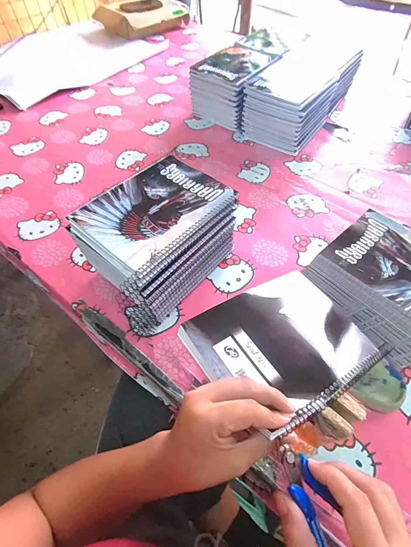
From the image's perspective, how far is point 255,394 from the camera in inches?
9.28

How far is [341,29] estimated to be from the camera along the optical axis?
55.42 inches

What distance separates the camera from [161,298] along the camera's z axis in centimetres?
41.0

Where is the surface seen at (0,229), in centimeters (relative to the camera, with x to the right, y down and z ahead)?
(-41.5, -9.0, 58.1)

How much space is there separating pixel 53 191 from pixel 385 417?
73.6 centimetres

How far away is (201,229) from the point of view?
397 millimetres

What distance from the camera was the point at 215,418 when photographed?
21.8cm

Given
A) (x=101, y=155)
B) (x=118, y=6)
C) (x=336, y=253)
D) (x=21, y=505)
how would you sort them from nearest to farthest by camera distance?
(x=21, y=505)
(x=336, y=253)
(x=101, y=155)
(x=118, y=6)

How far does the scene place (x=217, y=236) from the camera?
0.44 metres

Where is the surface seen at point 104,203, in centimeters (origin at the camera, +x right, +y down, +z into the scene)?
(-14.5, -10.1, 41.3)

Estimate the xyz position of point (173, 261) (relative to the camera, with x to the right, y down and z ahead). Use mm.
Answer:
(-43, -17, 389)

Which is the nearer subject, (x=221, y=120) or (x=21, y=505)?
(x=21, y=505)

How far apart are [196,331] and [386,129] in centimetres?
82.1

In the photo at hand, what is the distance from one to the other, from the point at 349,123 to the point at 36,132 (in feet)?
2.83

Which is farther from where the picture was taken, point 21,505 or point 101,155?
point 101,155

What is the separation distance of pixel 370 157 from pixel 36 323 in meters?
1.51

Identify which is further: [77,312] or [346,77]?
[346,77]

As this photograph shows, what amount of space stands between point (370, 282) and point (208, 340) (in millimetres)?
249

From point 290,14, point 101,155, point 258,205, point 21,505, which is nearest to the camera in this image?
point 21,505

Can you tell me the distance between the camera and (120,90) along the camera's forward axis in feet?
3.01

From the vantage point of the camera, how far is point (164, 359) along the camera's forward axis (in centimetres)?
42.4

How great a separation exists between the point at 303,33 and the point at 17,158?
1.50 metres

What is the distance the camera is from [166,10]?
1.17 m
